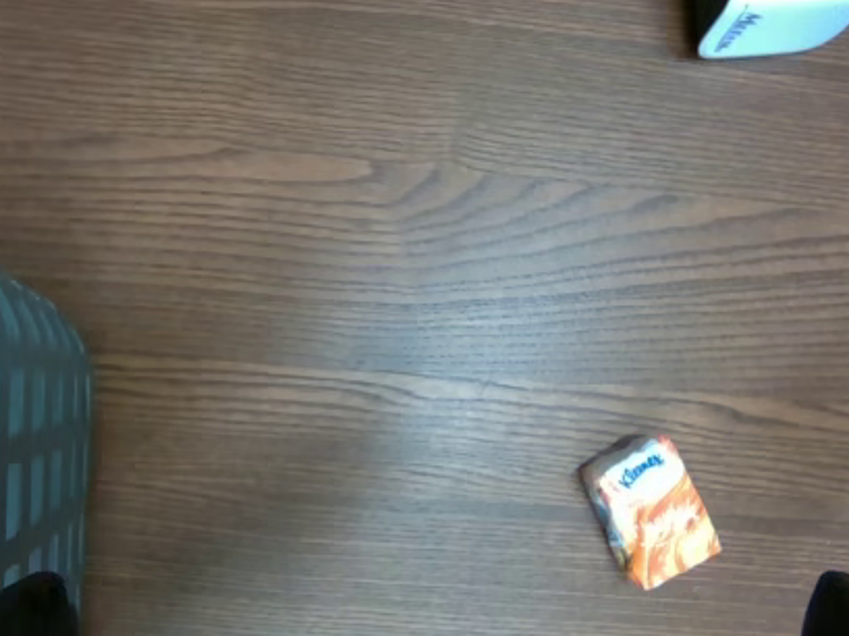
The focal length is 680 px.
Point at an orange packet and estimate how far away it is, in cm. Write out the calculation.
Position in the image: (646, 504)
Opposite edges: (617, 444), (681, 573)
Apparent size = sqrt((681 - 617)^2 + (573 - 444)^2) = 144 px
Physical size: about 7.9 cm
Distance = focal length * physical size / apparent size = 680 * 7.9 / 144 = 37.3 cm
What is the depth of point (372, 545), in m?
0.392
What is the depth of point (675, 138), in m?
0.411
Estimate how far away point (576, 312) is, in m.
0.404
